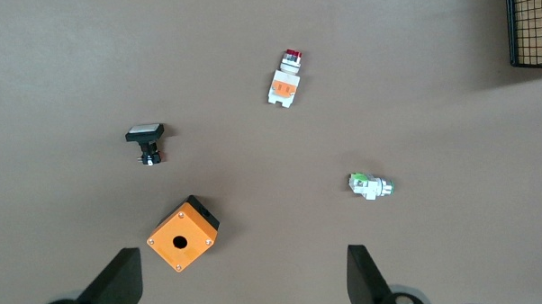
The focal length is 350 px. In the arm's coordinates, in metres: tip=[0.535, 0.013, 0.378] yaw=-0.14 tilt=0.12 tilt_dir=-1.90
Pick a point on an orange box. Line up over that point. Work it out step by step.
Orange box: pixel (186, 233)
Spot straight below the gripper: (267, 112)
Offset right in the picture ≈ -0.120 m
Offset up in the picture ≈ -0.168 m
Picture right, in the arm's axes = (cos(yaw), sin(yaw)) = (cos(-0.14), sin(-0.14)) = (0.990, -0.140)
Picture up, in the arm's axes = (-sin(yaw), cos(yaw)) = (0.140, 0.990)
Move = offset right · picture right + offset up · picture up = -0.120 · (0.990, -0.140) + (-0.168) · (0.140, 0.990) = (-0.142, -0.150) m
Goal = tip + move = (0.535, 0.013) + (-0.142, -0.150) = (0.393, -0.137) m
Length of the move = √((-0.142)² + (-0.150)²) = 0.207 m
Lined up before moving (within 0.02 m)? 0.207 ≥ 0.02, so no
